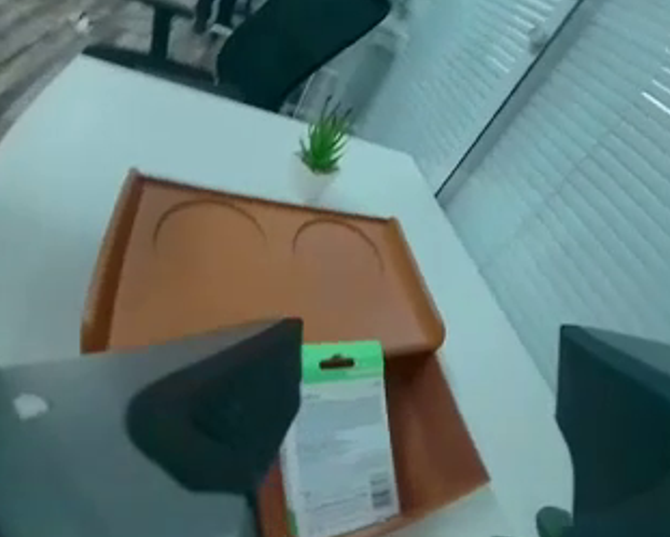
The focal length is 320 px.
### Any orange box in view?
Yes

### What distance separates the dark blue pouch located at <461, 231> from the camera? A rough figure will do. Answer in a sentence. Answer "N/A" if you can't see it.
N/A

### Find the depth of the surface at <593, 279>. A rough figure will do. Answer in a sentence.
The range from the camera to the surface at <593, 279> is 33 centimetres.

